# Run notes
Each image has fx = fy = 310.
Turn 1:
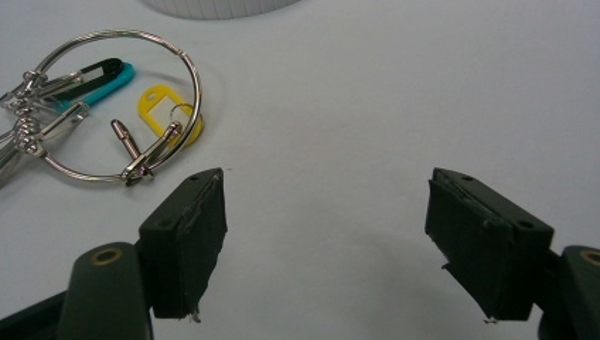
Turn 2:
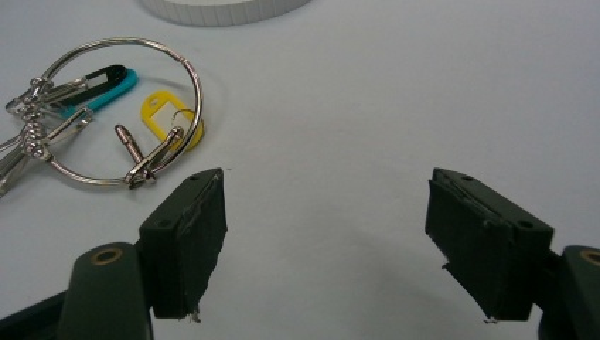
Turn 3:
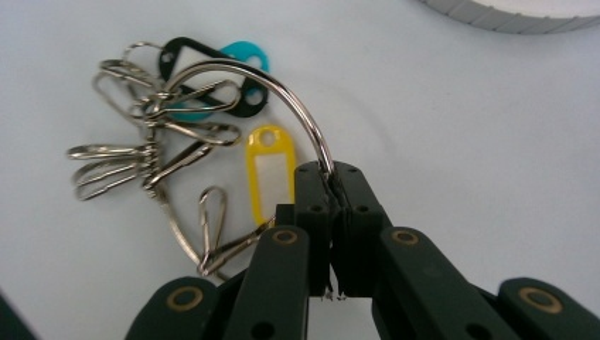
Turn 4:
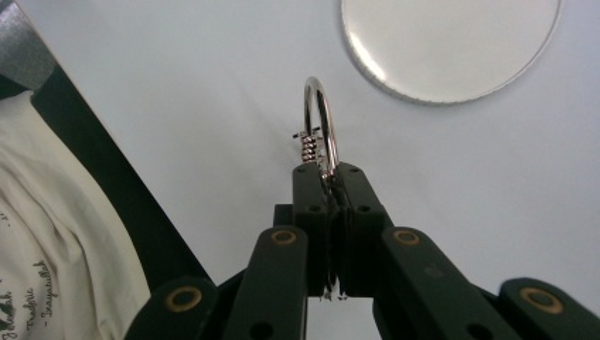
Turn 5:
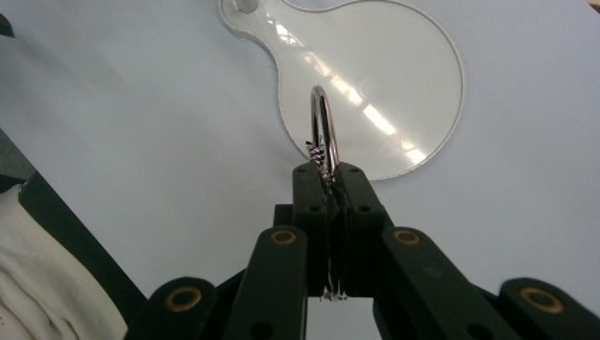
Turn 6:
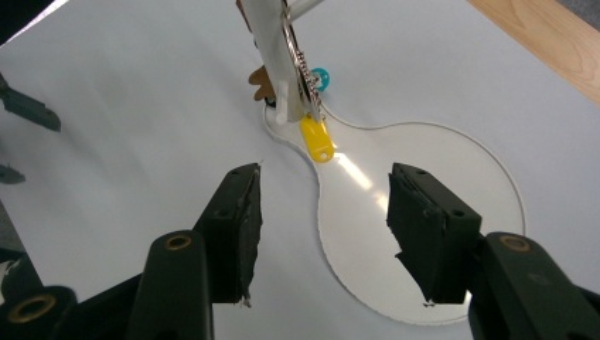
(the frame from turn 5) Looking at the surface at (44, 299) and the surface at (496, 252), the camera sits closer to the surface at (496, 252).
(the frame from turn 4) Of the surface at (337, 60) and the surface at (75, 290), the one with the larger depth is the surface at (75, 290).
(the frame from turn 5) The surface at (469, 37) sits 28.4 cm from the camera.
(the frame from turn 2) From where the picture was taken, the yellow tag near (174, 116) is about 16.7 cm away.
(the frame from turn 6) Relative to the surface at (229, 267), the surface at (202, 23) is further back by 26.7 cm.
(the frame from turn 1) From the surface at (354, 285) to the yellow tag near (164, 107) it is 13.1 cm.
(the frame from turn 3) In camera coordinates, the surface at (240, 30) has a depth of 12.8 cm.
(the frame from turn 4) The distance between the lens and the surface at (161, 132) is 29.6 cm.
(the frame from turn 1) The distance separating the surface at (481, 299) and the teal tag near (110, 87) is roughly 20.1 cm.
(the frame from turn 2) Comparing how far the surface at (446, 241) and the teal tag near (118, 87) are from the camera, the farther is the teal tag near (118, 87).
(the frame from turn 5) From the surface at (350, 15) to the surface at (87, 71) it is 28.5 cm.
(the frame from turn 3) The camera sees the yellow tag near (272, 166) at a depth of 13.1 cm.
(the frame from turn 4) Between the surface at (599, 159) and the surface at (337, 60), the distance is 22.8 cm.
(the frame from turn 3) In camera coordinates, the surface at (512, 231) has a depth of 13.5 cm.
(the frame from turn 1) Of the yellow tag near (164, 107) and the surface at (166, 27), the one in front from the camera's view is the yellow tag near (164, 107).
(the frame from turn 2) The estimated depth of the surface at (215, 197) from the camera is 8.3 cm.
